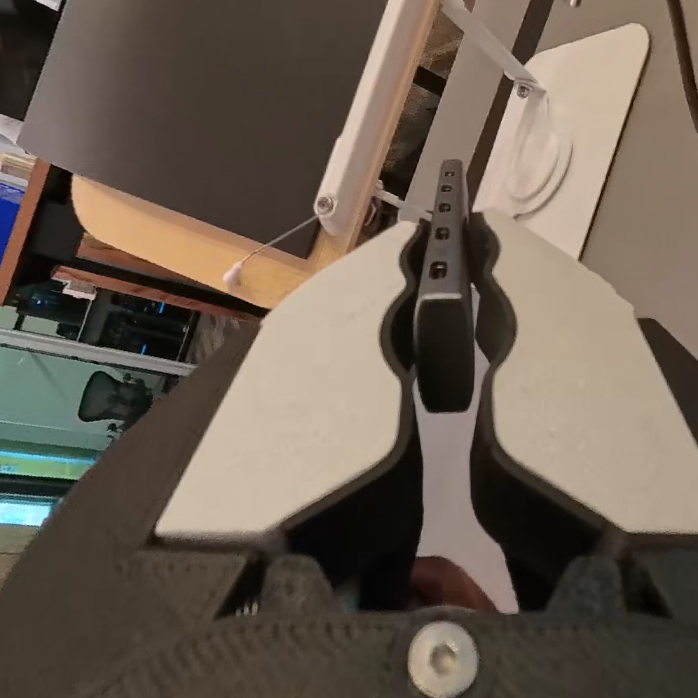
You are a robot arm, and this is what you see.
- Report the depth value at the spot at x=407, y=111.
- approx. 2.675 metres
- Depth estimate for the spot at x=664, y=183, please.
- approx. 0.314 metres
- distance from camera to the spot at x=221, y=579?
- approx. 0.066 metres
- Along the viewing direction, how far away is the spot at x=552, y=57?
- approx. 0.444 metres
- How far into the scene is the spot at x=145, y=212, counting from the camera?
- approx. 0.425 metres
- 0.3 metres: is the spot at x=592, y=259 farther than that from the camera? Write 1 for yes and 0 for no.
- 1
